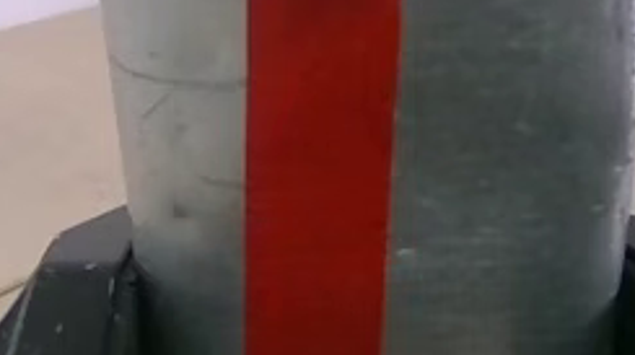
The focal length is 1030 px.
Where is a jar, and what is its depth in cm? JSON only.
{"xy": [377, 206], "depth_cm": 6.6}
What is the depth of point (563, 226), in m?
0.069
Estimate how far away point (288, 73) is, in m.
0.064
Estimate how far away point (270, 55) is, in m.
0.064
